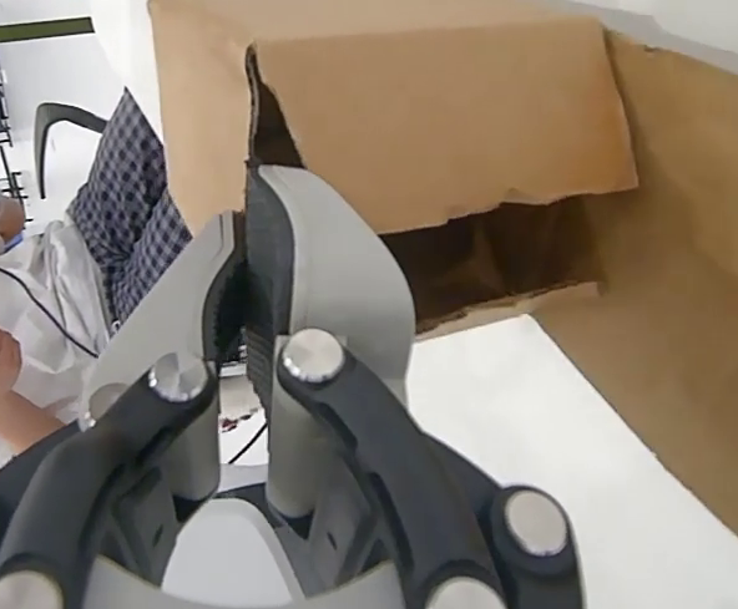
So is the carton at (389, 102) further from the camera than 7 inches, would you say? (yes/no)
No
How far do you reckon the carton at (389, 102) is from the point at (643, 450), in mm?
123 millimeters
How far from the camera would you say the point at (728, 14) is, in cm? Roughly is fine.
12 centimeters
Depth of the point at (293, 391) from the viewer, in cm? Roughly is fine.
8 centimeters
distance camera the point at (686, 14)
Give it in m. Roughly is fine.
0.12 meters
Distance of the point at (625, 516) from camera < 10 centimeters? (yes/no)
No
